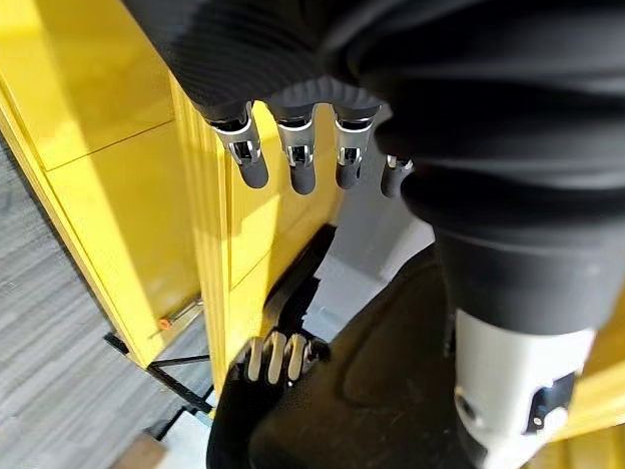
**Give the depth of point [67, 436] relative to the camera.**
Approximately 112.9cm.

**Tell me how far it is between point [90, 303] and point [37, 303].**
Approximately 16.6cm.

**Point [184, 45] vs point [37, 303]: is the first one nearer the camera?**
Yes.

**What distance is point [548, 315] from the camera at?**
Approximately 5.8cm.

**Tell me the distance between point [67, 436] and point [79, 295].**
Approximately 62.4cm.

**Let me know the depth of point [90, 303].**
Approximately 99.3cm.

